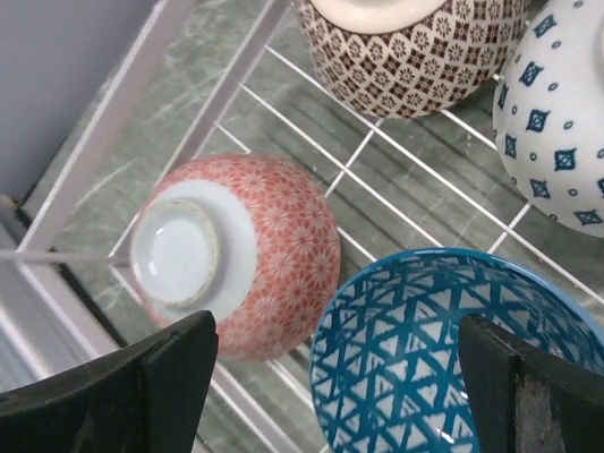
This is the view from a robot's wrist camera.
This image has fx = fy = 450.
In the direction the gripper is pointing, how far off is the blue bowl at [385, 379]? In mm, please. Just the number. 10
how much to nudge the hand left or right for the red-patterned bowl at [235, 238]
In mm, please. left: 48
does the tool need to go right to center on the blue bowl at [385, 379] yep
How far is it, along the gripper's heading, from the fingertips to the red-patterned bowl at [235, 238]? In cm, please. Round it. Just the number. 5
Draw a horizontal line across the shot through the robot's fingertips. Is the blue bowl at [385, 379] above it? nope
